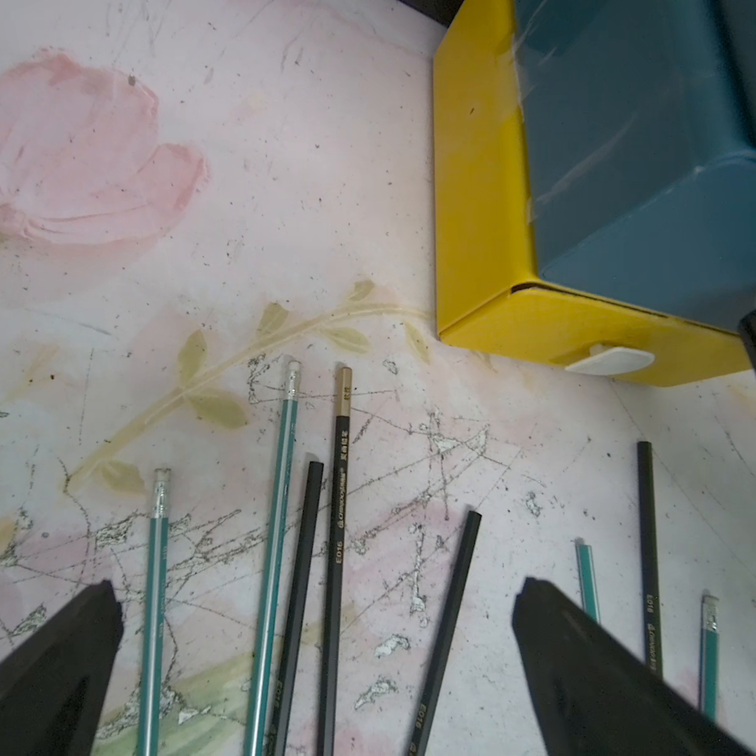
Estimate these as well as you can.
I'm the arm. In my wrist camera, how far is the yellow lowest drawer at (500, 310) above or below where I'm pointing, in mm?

up by 19 millimetres

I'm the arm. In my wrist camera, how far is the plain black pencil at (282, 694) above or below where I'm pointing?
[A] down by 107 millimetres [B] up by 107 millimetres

A

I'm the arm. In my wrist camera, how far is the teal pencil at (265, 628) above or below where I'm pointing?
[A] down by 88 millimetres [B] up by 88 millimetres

A

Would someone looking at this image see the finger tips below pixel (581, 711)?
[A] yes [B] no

B

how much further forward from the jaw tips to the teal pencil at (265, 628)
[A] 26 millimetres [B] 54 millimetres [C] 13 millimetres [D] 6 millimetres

B

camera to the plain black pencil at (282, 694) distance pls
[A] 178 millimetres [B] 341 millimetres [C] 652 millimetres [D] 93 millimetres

A

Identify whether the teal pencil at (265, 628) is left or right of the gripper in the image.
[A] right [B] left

B

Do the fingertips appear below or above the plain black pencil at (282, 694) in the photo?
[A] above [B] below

A

